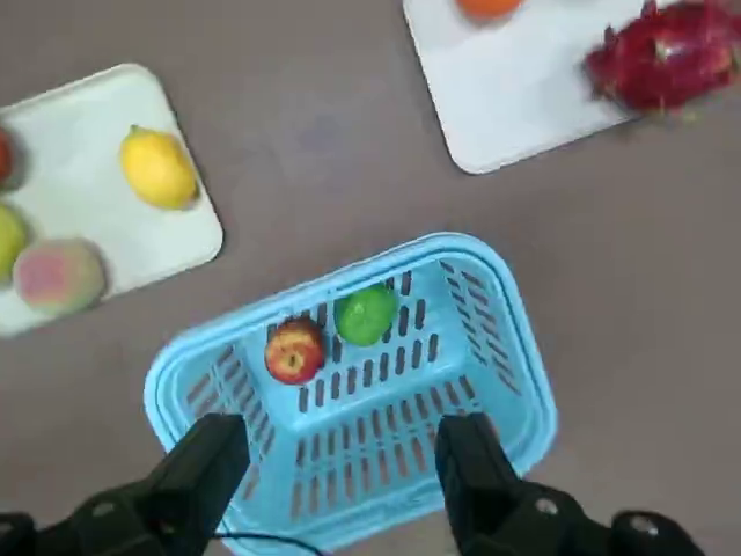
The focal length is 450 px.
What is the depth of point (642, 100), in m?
0.450
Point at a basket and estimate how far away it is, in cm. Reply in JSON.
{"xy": [527, 349], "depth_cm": 37.6}
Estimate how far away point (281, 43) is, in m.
0.472
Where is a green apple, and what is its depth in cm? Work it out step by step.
Position in the image: (365, 315)
Edges: (337, 330), (397, 304)
Span in pixels = √((397 − 337)² + (330 − 304)²) = 65 px
True span ≈ 7.2 cm
Depth = focal length × true span / span in pixels = 450 × 7.2 / 65 = 49.8 cm
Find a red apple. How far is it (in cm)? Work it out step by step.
Position in the image: (294, 352)
Edges: (267, 365), (324, 337)
Span in pixels = √((324 − 267)² + (365 − 337)²) = 64 px
True span ≈ 6.9 cm
Depth = focal length × true span / span in pixels = 450 × 6.9 / 64 = 48.5 cm
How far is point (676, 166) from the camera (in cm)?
52.7
